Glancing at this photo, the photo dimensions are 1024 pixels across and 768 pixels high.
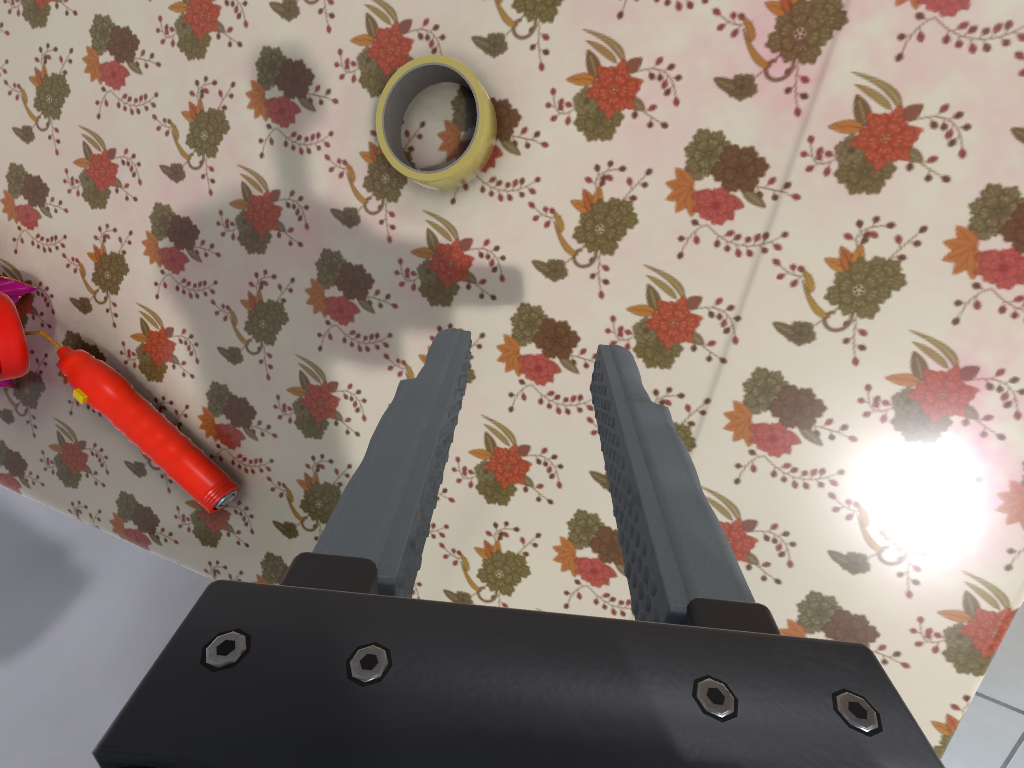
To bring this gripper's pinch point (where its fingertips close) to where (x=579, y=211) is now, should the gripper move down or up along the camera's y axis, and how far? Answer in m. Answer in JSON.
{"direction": "up", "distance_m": 0.076}

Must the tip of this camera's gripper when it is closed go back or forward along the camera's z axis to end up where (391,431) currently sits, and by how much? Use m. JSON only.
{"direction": "back", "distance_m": 0.059}

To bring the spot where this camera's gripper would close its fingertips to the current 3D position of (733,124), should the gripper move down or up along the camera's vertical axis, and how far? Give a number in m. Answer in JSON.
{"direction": "up", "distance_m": 0.107}

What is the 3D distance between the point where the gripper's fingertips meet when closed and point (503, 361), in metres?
0.097

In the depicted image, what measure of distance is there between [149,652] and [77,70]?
1.120 meters

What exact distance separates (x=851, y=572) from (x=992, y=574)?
0.055 metres

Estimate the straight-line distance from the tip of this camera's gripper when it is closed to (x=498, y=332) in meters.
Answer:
0.097

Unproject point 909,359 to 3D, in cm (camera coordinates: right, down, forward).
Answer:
(17.3, -1.1, 22.0)

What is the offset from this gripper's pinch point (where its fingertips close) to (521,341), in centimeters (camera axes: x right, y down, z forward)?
(-0.2, -1.4, 9.2)

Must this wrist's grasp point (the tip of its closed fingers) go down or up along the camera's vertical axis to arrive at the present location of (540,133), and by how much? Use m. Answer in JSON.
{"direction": "up", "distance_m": 0.113}

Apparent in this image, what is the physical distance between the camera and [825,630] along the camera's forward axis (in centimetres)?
24.3

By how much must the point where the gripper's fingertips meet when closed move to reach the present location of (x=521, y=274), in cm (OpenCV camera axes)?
(-0.2, -4.7, 8.8)

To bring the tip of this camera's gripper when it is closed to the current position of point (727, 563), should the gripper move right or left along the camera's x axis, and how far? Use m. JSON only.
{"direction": "right", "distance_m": 0.029}

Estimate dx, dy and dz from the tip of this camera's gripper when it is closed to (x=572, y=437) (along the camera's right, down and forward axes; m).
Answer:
(0.025, 0.036, 0.093)

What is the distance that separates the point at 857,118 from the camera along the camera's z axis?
213 millimetres

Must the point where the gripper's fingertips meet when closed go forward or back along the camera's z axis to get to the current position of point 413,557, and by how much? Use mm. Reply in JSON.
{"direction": "back", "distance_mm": 80}

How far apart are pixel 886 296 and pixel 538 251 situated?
15.5 cm

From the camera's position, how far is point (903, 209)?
213mm

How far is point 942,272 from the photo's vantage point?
0.213 meters

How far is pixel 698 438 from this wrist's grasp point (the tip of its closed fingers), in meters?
0.120
